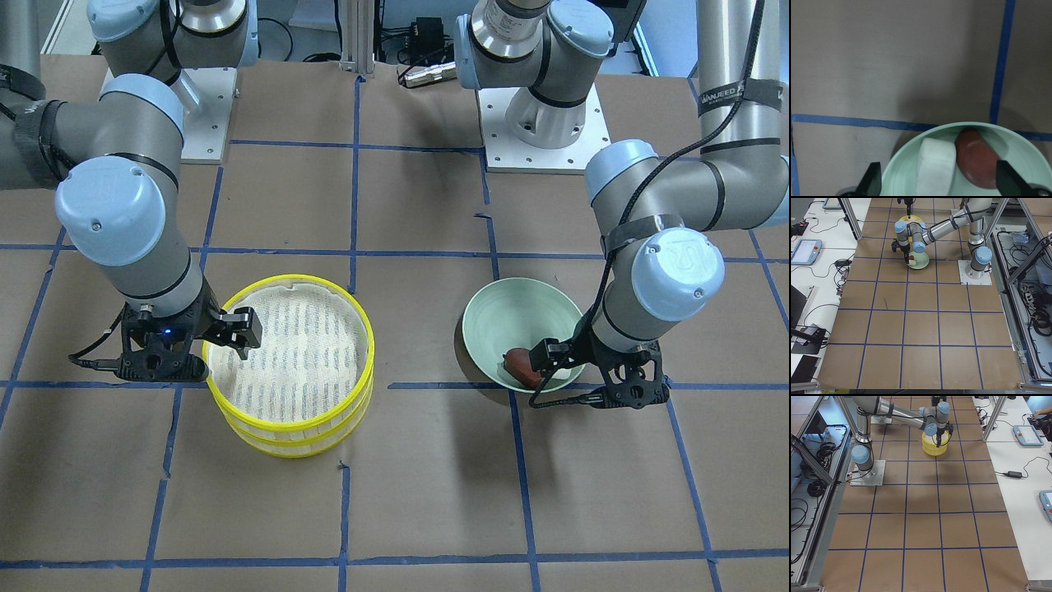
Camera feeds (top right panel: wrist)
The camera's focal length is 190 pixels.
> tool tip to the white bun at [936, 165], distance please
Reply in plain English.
Around 2.2 cm to the white bun at [936, 165].
